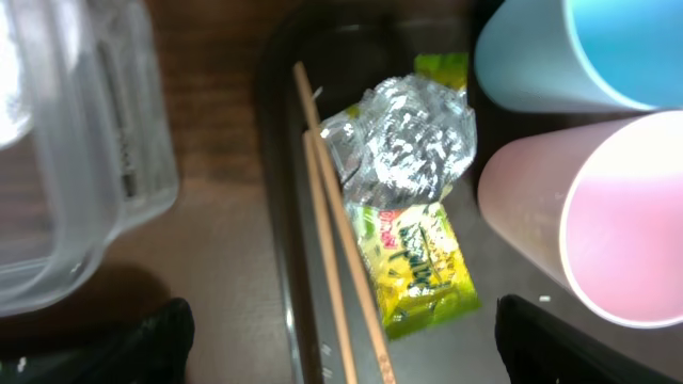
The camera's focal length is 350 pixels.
### If a cloth were dragged sideways across the view toward the right, which would be the final one it met, the pink cup at (x=603, y=197) or the yellow-green wrapper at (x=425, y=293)?
the pink cup

### If the hand sits mid-frame, which side of it, right or left, has less room to spare because of the light blue cup at (x=574, y=54)?
right

### If the image were mirrored left-to-right, which side would the yellow-green wrapper be on relative to the pink cup at (x=603, y=197), left or right?
right

### Would `dist(the yellow-green wrapper) > dist(the light blue cup at (x=574, y=54))` evaluate to true, with dist measured from the camera?
yes

### Viewed upside down, would the light blue cup at (x=574, y=54) look higher in the photo than the yellow-green wrapper?
no

### Suppose you list the objects from nearest to farthest relative to the camera. Is the light blue cup at (x=574, y=54) listed earlier than the yellow-green wrapper?
yes

